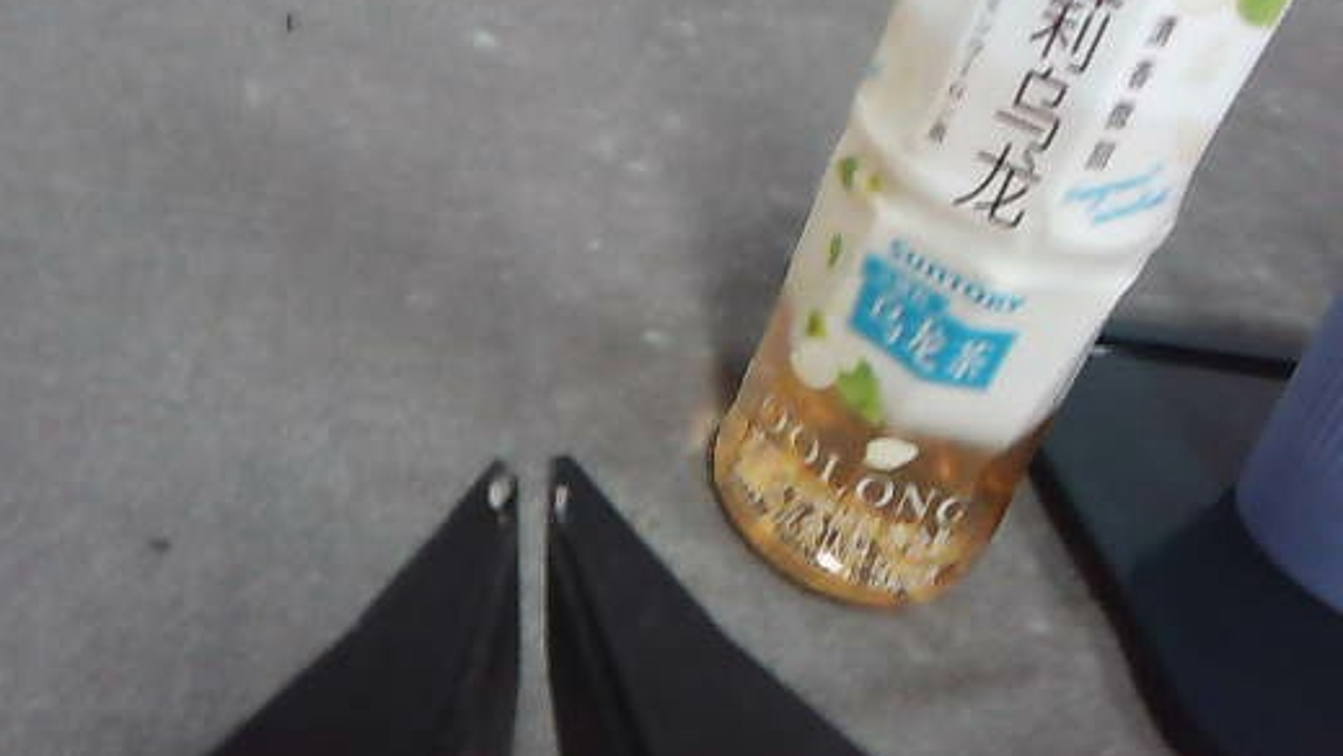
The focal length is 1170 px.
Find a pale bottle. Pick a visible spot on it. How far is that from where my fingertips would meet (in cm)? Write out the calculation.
Where the fingertips would meet: at (544, 496), depth ≈ 12.3 cm
Pale bottle: at (982, 164), depth ≈ 21.0 cm
Ahead = object depth − fingertip depth = 21.0 − 12.3 = 8.7 cm
Right of the fingertips ≈ 7.9 cm
Down from the fingertips ≈ -3.9 cm
Distance = √(ahead² + right² + down²) = √(8.7² + 7.9² + (-3.9)²) = 12.4 cm
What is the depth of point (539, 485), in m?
0.282
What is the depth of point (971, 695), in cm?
25.8
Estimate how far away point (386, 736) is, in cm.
7.4
